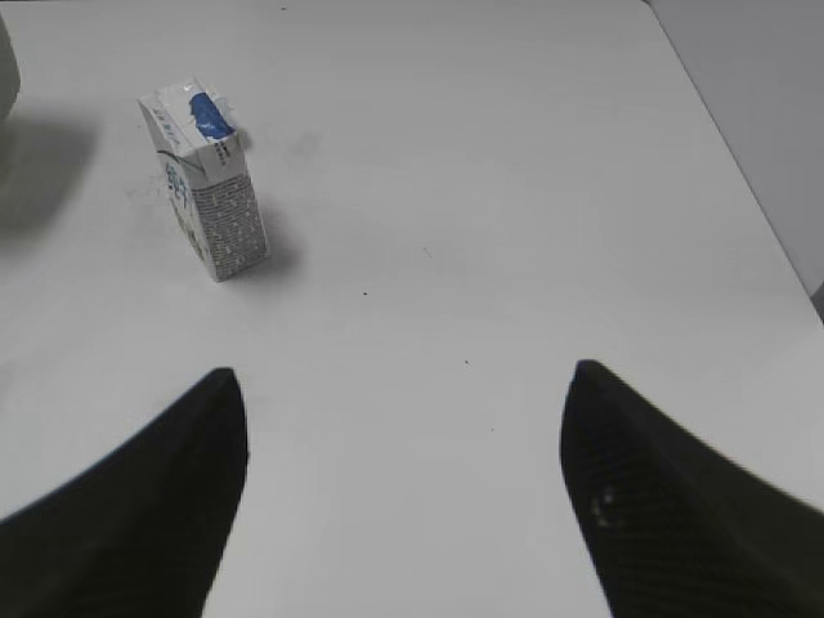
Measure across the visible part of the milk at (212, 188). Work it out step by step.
True size ~ 11.5 cm
Edge pixels: (180, 86), (239, 272)
Apparent size = sqrt((239 - 180)**2 + (272 - 86)**2) = 195 px
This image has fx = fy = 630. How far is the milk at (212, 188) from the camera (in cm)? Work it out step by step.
Distance from the camera = focal length * true size / apparent size = 630 * 11.5 / 195 = 37.2 cm
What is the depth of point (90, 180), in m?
0.46
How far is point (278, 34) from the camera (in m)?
0.58
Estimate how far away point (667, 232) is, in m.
0.44
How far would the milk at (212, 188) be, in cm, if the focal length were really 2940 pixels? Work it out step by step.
Distance from the camera = focal length * true size / apparent size = 2940 * 11.5 / 195 = 173.4 cm
